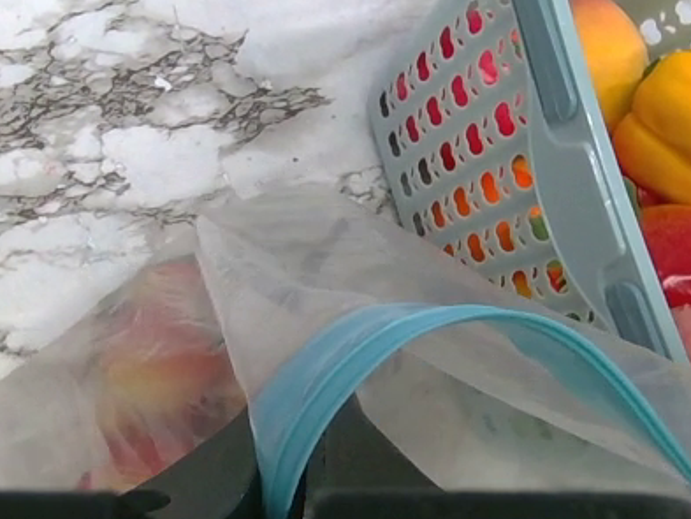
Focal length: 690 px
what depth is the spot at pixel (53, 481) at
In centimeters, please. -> 28.0 centimeters
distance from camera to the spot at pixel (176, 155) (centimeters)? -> 34.3 centimeters
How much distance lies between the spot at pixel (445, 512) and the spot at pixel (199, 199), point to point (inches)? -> 12.7 inches
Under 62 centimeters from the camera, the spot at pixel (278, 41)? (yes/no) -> Yes
